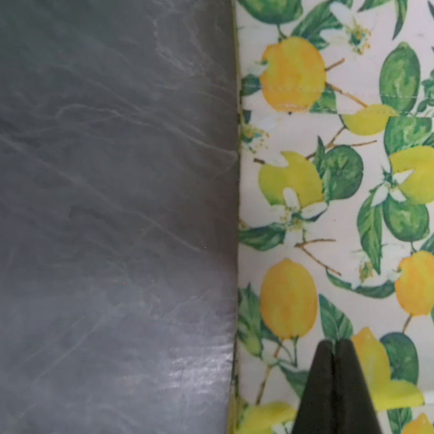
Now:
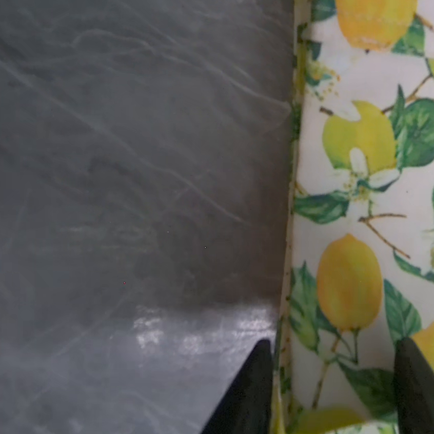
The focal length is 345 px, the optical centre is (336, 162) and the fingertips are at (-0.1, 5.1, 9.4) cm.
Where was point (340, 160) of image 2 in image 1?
[275, 198]
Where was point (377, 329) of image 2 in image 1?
[313, 336]
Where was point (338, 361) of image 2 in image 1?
[279, 365]
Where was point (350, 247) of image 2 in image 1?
[288, 268]
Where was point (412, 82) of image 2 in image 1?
[330, 134]
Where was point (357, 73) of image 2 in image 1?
[282, 130]
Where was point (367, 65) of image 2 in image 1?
[290, 124]
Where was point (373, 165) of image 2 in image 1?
[304, 200]
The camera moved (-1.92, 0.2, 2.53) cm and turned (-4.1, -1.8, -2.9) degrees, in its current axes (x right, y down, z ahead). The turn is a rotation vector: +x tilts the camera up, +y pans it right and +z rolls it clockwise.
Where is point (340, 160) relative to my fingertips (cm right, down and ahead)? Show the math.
Same point in image 1: (275, 198)
Lens distortion: small
With the camera's turn undone = (275, 198) rotated by (4.1, 1.8, 2.9) degrees = (285, 170)
Disparity in x = 285 − 340 = -55 px
Pixels from centre = 285 − 336 = -51 px
Depth = (focal length × move right − pixels from centre × move ahead) ÷ disparity = (345 × (-1.92) − (-51) × 2.53) ÷ (-55) = (-662.4 − (-129.03)) ÷ (-55) = -533.37 ÷ (-55) = 9.7 cm
Right of the camera = (x − centre x) × depth ÷ focal length = (340 − 336) × 9.7 ÷ 345 = 0.1 cm
Down from the camera = (y − centre y) × depth ÷ focal length = (160 − 162) × 9.7 ÷ 345 = -0.1 cm
Offset = (right, down, depth) − fingertips = (0.1, -0.1, 9.7) − (-0.1, 5.1, 9.4) = (0.2, -5.2, 0.3) cm
If I closed now, would that point be between the fingertips? no
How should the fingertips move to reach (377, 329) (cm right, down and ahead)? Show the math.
Same point in image 1: (313, 336)
Lens distortion: small
With the camera's turn undone = (313, 336) rotated by (4.1, 1.8, 2.9) degrees = (317, 305)
Disparity in x = 317 − 377 = -60 px
Pixels from centre = 317 − 336 = -19 px
Depth = (focal length × move right − pixels from centre × move ahead) ÷ disparity = (345 × (-1.92) − (-19) × 2.53) ÷ (-60) = (-662.4 − (-48.07)) ÷ (-60) = -614.33 ÷ (-60) = 10.2 cm
Right of the camera ≈ 1.2 cm
Down from the camera ≈ 4.6 cm
Offset = (right, down, depth) − fingertips = (1.2, 4.6, 10.2) − (-0.1, 5.1, 9.4) = (1.3, -0.5, 0.8) cm
If I closed now, would that point be between the fingertips? maybe
